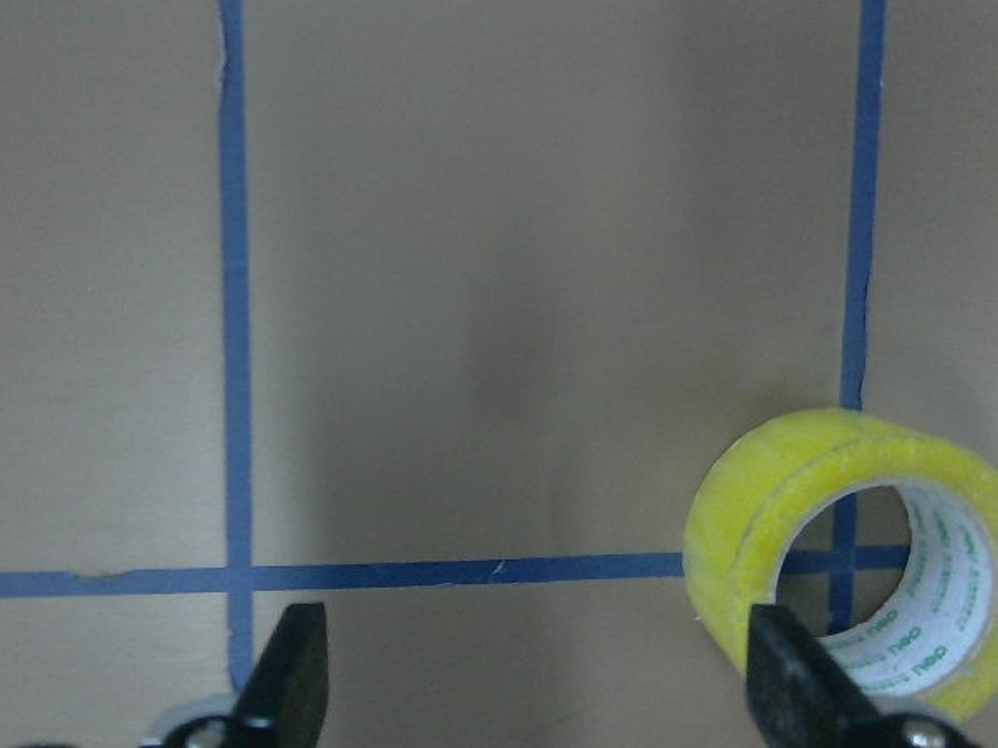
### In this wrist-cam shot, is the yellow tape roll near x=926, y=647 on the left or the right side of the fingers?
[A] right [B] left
A

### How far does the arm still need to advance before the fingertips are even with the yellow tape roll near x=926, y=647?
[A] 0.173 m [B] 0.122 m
B

